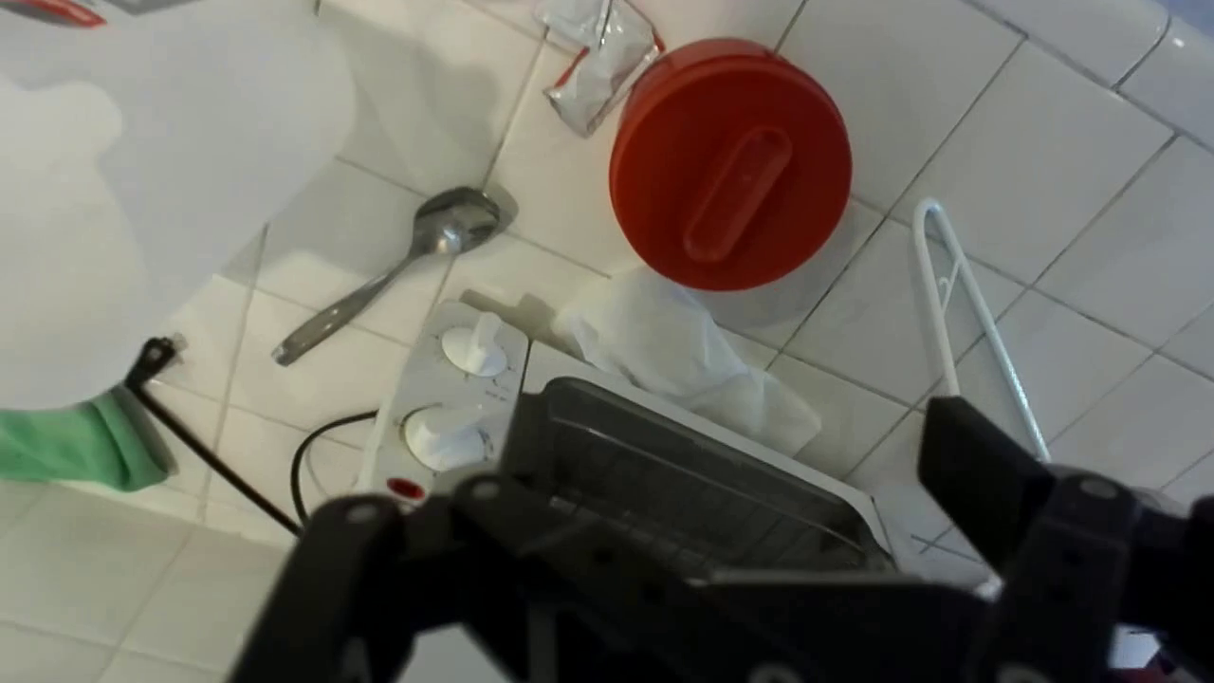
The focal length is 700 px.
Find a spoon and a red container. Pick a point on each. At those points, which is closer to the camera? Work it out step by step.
Spoon: at (457, 219), depth ~ 40.0 cm
Red container: at (731, 155), depth ~ 32.3 cm
Depths: 32.3 < 40.0
Answer: red container
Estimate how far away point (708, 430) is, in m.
0.471
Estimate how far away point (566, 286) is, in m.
0.449
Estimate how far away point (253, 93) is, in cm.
28.4
